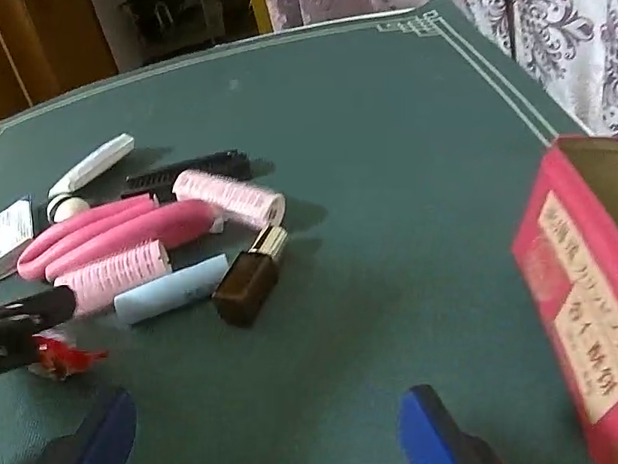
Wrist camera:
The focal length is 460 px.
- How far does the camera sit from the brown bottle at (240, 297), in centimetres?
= 23.0
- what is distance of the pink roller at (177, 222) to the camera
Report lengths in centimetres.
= 27.4
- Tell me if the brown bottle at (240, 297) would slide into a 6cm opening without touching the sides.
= Yes.
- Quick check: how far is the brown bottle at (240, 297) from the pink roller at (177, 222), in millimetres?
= 73
